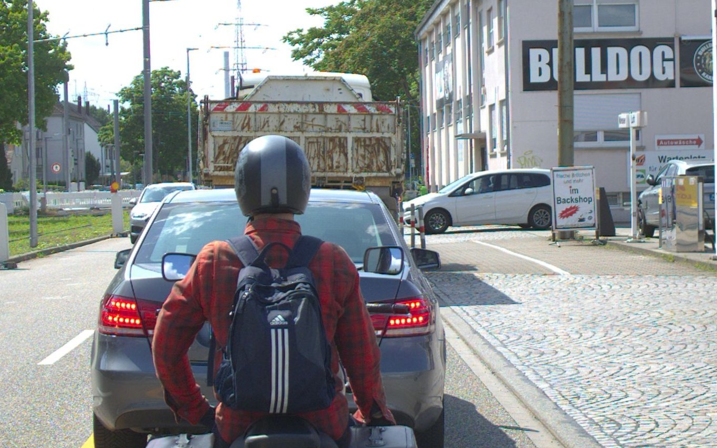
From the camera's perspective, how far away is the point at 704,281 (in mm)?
23283

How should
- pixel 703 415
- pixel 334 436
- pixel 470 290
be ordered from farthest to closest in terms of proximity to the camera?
pixel 470 290 → pixel 703 415 → pixel 334 436

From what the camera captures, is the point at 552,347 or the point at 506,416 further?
the point at 552,347

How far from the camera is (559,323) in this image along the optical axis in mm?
17971

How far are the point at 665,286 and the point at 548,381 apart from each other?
9670 mm

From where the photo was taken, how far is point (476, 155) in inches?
2703

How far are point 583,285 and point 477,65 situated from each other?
4149 centimetres

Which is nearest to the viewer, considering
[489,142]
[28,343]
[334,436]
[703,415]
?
[334,436]

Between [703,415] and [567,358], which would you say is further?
[567,358]

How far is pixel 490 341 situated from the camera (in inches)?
656

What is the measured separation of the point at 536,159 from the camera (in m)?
50.2

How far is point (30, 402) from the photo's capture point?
12333mm

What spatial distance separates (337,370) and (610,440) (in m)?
5.43

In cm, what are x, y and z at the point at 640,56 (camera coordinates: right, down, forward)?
(785, -465, 5020)

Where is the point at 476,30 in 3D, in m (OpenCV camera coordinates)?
(4.23, -6.86, 64.32)

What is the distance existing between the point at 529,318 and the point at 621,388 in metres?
6.11

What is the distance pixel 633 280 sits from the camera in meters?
23.8

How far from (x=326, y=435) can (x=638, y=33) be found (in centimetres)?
4580

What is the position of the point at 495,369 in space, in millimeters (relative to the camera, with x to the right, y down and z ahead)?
(1103, 1164, 14554)

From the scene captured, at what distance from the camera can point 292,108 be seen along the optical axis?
2214 cm

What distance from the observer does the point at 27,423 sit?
11.4 metres

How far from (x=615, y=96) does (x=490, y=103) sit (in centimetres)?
1017
